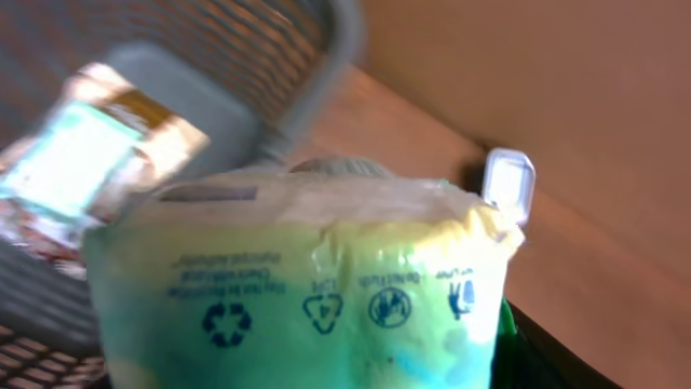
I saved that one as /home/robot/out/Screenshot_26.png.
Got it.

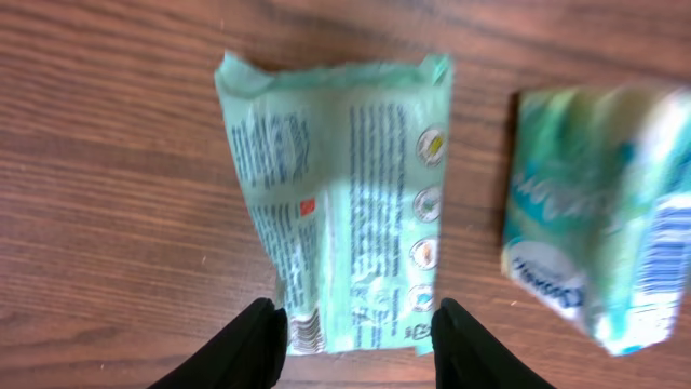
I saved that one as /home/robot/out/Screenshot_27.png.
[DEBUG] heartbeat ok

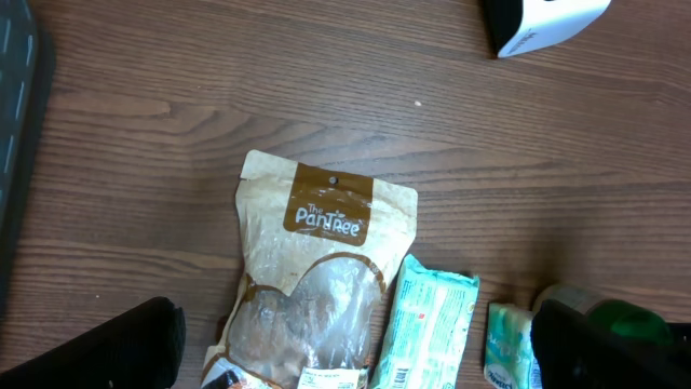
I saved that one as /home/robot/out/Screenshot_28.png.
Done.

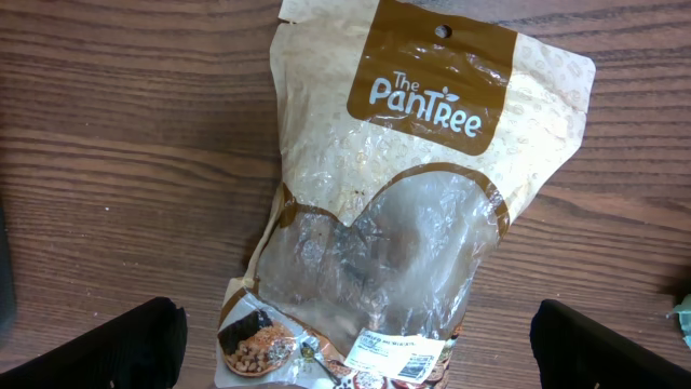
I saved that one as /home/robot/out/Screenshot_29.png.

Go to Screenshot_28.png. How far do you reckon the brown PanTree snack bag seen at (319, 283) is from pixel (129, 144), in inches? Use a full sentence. Pixel (129, 144) lies at a distance from the brown PanTree snack bag seen at (319, 283) of about 7.6 inches.
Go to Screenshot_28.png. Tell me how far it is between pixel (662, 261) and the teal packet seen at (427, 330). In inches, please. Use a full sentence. Measured point to point, pixel (662, 261) and the teal packet seen at (427, 330) are 11.2 inches apart.
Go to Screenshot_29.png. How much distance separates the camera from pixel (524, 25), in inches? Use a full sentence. The camera's distance to pixel (524, 25) comes out to 6.8 inches.
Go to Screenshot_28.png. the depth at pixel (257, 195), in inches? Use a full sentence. The distance between the lens and pixel (257, 195) is 11.2 inches.
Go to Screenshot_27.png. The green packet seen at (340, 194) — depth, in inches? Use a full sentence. Looking through the camera, the green packet seen at (340, 194) is about 4.8 inches away.
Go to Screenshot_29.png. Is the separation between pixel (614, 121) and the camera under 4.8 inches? No
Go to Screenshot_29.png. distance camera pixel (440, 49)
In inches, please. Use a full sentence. The camera's distance to pixel (440, 49) comes out to 6.4 inches.
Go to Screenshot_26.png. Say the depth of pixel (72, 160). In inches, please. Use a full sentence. The range from the camera to pixel (72, 160) is 15.2 inches.
